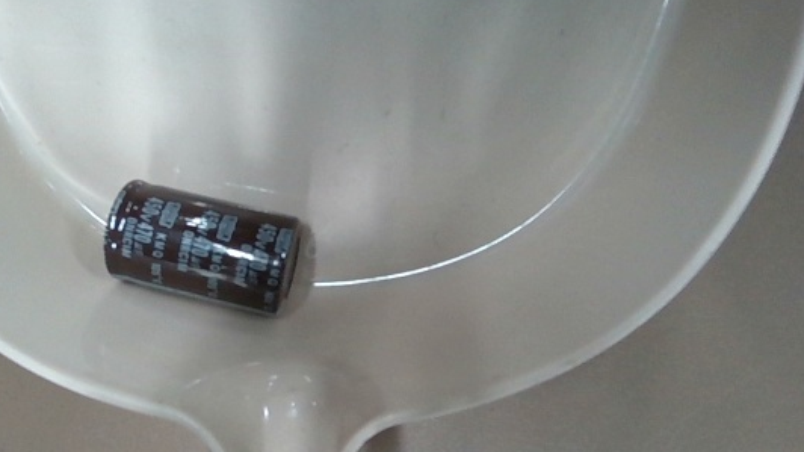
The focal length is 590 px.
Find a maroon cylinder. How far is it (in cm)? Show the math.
Location: (203, 248)
Endpoints: (195, 296), (217, 202)
Apparent size = √((217 - 195)² + (296 - 202)²) = 97 px
Physical size ≈ 2.9 cm
Depth = focal length × physical size / apparent size = 590 × 2.9 / 97 = 17.6 cm
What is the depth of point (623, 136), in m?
0.162
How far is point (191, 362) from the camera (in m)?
0.163
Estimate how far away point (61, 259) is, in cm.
17.5
